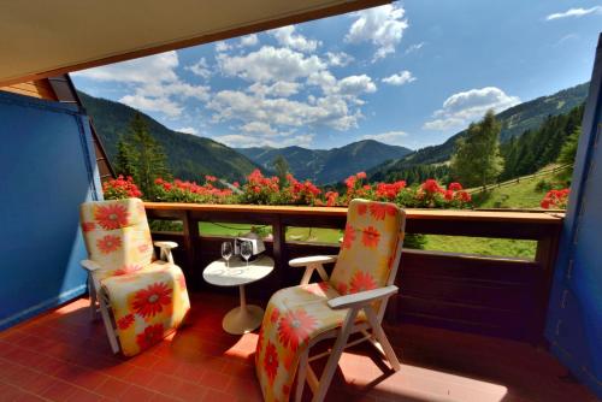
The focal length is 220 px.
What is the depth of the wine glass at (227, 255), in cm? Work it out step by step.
Edge pixels: (227, 241), (227, 267)
Actual span: about 24.0 cm
Apparent span = 267 - 241 = 26 px
Depth = focal length * actual span / apparent span = 220 * 24.0 / 26 = 203.1 cm
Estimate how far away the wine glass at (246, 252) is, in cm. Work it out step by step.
Edge pixels: (246, 241), (246, 264)
Actual span: about 21.1 cm
Apparent span = 264 - 241 = 23 px
Depth = focal length * actual span / apparent span = 220 * 21.1 / 23 = 201.8 cm
